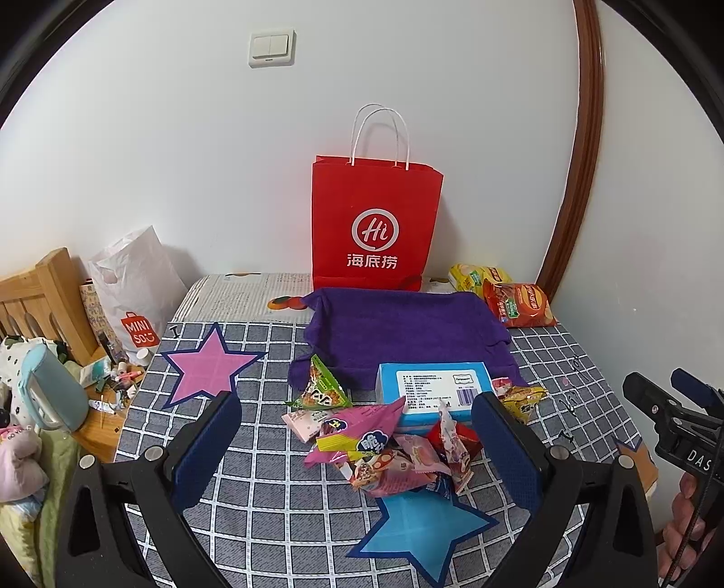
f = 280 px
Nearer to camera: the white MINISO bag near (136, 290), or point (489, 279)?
The white MINISO bag near (136, 290)
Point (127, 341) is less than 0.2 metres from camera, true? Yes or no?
No
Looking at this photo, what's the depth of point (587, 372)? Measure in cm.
43.5 centimetres
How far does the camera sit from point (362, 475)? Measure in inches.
9.4 inches
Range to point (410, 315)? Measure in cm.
53.2 centimetres
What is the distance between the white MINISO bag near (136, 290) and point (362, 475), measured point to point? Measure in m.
0.537 metres
